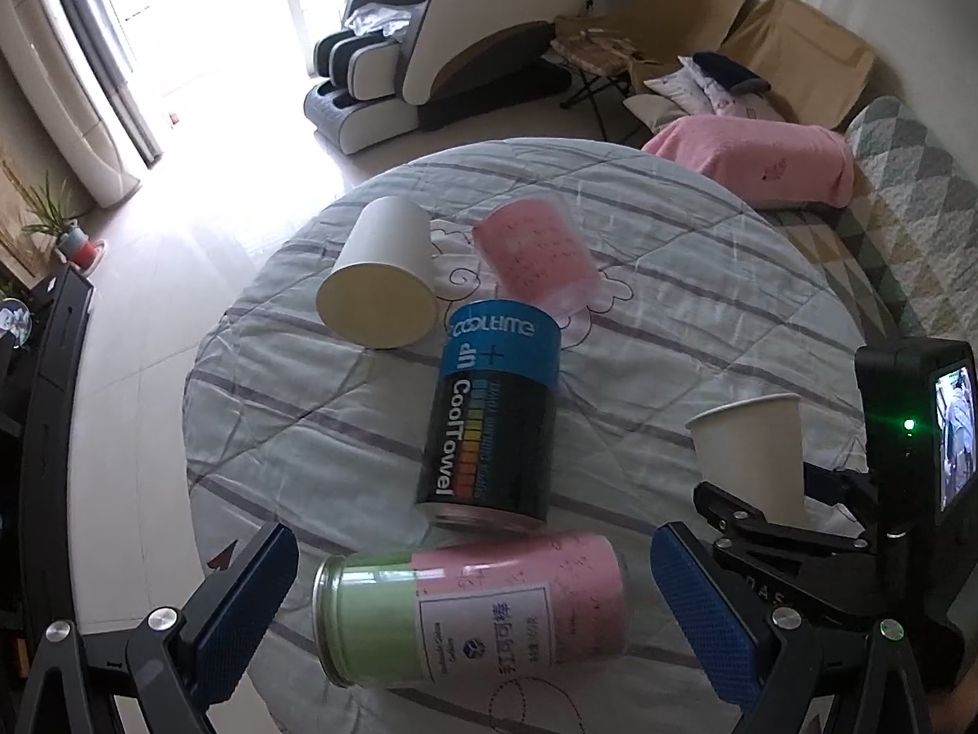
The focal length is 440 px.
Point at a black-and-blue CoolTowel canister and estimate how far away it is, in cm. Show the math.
Position in the image: (492, 411)
Edge pixels: (434, 397), (555, 414)
Size in the image = sqrt((555 - 434)^2 + (414 - 397)^2) = 122 px
True size ≈ 5.9 cm
Depth = focal length * true size / size in the image = 440 * 5.9 / 122 = 21.3 cm
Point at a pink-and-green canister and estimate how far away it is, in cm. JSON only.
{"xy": [474, 619], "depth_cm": 15.4}
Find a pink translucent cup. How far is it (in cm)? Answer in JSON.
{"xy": [538, 255], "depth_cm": 24.7}
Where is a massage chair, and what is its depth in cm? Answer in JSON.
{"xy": [439, 44], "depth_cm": 113.1}
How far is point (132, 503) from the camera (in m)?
0.943
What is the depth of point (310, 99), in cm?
147.0
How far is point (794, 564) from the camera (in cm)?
12.4
